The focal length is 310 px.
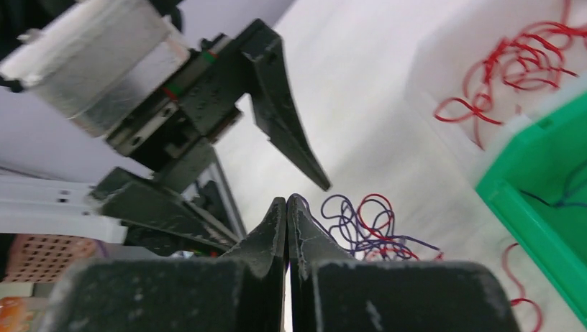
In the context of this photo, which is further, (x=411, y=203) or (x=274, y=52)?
(x=411, y=203)

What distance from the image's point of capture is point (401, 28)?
396 mm

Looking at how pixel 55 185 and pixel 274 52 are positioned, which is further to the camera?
pixel 55 185

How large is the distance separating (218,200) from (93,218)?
0.186 m

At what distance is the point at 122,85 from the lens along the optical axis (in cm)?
10.1

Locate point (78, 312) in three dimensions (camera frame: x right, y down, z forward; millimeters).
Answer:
(-21, 15, 30)

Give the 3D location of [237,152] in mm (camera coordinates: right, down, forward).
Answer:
(-96, -23, 531)

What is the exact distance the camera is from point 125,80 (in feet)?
0.330

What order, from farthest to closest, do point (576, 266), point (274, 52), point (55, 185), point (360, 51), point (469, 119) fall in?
1. point (360, 51)
2. point (55, 185)
3. point (469, 119)
4. point (576, 266)
5. point (274, 52)

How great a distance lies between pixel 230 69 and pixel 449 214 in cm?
23.5

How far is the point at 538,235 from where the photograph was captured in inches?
8.07

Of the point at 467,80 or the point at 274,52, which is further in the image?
the point at 467,80

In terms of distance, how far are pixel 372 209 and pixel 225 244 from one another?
0.187 metres

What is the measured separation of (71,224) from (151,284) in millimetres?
405

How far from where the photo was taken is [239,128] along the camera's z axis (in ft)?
1.807

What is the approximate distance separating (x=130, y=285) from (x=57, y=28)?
0.285 feet

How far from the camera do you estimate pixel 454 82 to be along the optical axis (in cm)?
30.7

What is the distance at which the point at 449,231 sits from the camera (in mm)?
281

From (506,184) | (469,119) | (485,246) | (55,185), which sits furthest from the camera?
(55,185)

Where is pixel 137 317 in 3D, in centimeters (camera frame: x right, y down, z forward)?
(-1.5, 1.5, 3.0)

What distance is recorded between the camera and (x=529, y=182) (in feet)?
0.762

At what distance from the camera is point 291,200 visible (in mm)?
137

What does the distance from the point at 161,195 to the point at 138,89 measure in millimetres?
66
